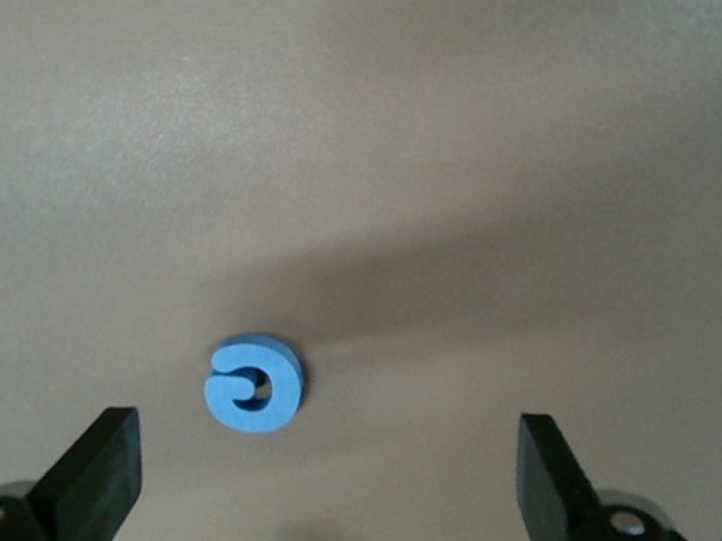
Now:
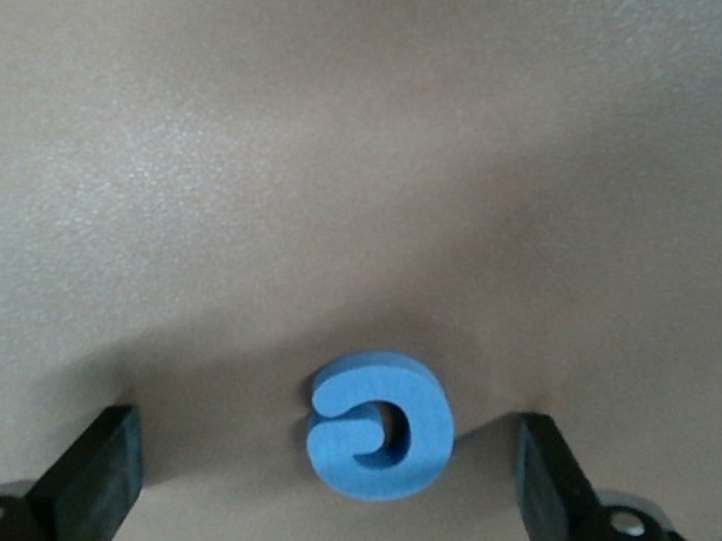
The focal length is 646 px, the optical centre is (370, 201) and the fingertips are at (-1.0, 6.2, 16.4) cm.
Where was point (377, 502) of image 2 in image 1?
[247, 431]
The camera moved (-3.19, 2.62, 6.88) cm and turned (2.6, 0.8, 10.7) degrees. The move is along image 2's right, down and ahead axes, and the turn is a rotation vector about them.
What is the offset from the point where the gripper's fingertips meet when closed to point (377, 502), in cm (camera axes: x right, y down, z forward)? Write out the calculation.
Same point in image 1: (247, 431)
Lens distortion: small
Corrected for the turn = (247, 431) rotated by (-2.6, -0.8, -10.7) degrees = (284, 485)
Disparity in x = 284 − 377 = -93 px
Pixels from centre = 284 − 370 = -86 px
Depth = (focal length × move right − pixels from centre × move ahead) / disparity = (646 × (-3.19) − (-86) × 6.88) / (-93) = (-2060.74 − (-591.68)) / (-93) = -1469.06 / (-93) = 15.8 cm
Right of the camera = (x − centre x) × depth / focal length = (377 − 370) × 15.8 / 646 = 0.2 cm
Down from the camera = (y − centre y) × depth / focal length = (502 − 201) × 15.8 / 646 = 7.4 cm
From the fingertips = (right, down, depth) − fingertips = (0.2, 7.4, 15.8) − (-1.0, 6.2, 16.4) = (1.2, 1.2, -0.6) cm
If I closed now, would that point be between the fingertips? maybe
